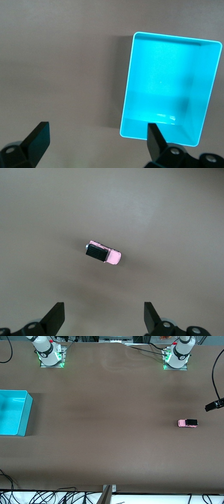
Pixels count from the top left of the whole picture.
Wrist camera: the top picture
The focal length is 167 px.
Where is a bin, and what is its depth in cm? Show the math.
Pixel: (204, 91)
Edges: (126, 83), (210, 95)
Size in the image = √((210 - 126)² + (95 - 83)²) = 85 px
Real size ≈ 24.3 cm
Distance from the camera = focal length × real size / size in the image = 167 × 24.3 / 85 = 47.7 cm
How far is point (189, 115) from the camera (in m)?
0.528
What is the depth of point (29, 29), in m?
0.546
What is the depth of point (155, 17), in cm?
51.6
